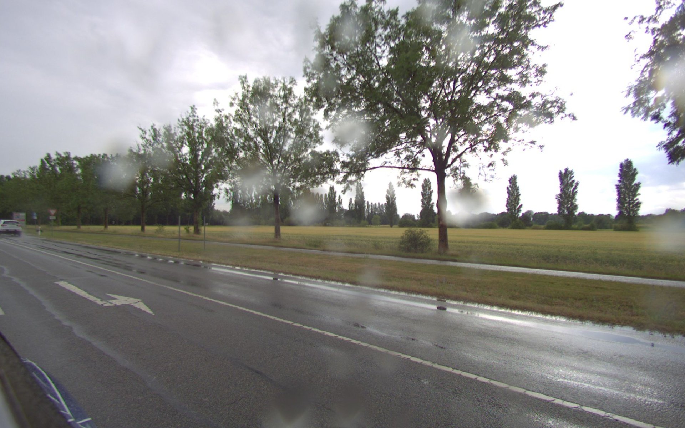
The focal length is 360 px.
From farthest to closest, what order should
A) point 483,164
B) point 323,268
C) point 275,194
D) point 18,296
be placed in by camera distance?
point 275,194
point 483,164
point 323,268
point 18,296

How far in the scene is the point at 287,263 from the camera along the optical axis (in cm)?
1437

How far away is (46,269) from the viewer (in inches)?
439

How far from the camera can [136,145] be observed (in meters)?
45.9

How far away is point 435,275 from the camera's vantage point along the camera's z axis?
1086 cm

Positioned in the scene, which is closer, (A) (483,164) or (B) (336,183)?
(A) (483,164)

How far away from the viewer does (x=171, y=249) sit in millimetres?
22554

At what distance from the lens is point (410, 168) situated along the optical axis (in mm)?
18774

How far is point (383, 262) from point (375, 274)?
114 inches

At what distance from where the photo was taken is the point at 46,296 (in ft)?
22.6

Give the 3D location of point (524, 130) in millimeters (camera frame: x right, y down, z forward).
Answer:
(10683, -4574, 20306)

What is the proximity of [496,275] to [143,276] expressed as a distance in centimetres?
1005

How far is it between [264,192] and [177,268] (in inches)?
559

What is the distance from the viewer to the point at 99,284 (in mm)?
8266

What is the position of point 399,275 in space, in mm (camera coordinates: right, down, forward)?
(1938, 1883, 11052)

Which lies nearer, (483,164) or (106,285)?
(106,285)

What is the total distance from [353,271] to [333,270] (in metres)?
0.75

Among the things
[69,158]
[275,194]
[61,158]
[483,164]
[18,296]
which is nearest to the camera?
[18,296]

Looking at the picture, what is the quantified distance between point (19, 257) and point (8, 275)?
659 centimetres

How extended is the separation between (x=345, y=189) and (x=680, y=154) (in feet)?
51.0

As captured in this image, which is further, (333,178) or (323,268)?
(333,178)

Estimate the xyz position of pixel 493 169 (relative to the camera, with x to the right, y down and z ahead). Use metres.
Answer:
(8.53, -2.31, 19.35)

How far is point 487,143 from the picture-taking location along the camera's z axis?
1299 cm
